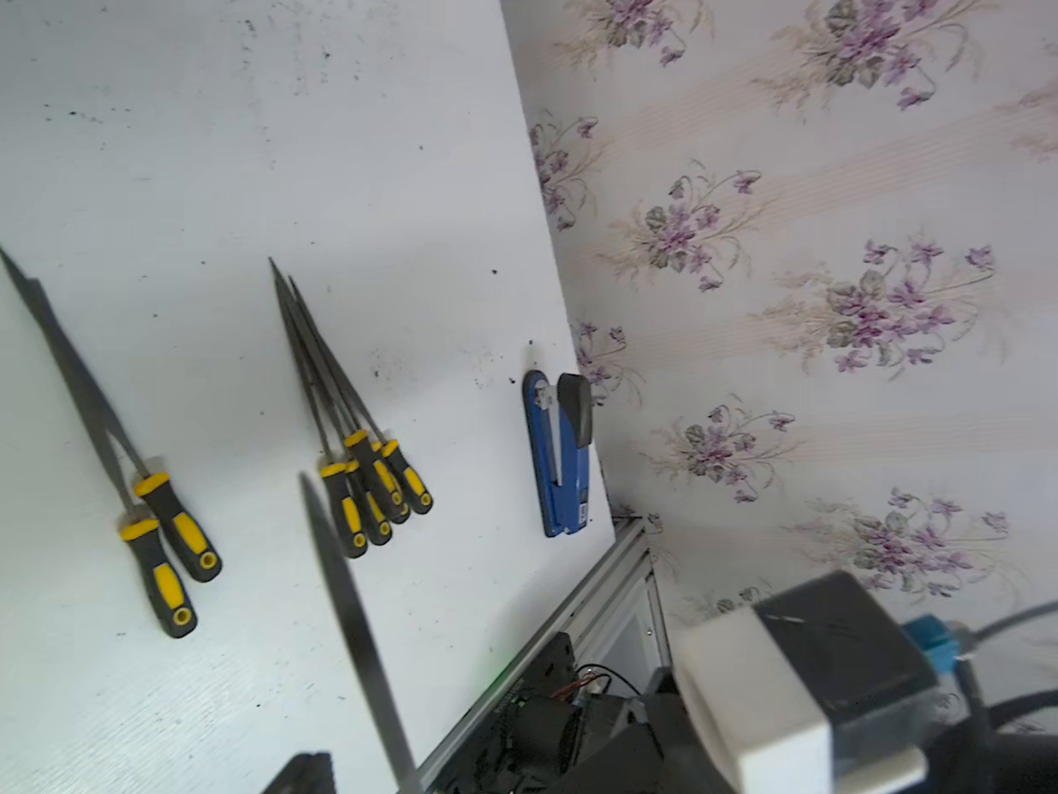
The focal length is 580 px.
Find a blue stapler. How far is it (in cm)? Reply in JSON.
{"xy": [555, 403], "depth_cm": 57.2}
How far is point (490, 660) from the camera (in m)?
0.519
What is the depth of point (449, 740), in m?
0.477
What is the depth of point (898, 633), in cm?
12.4
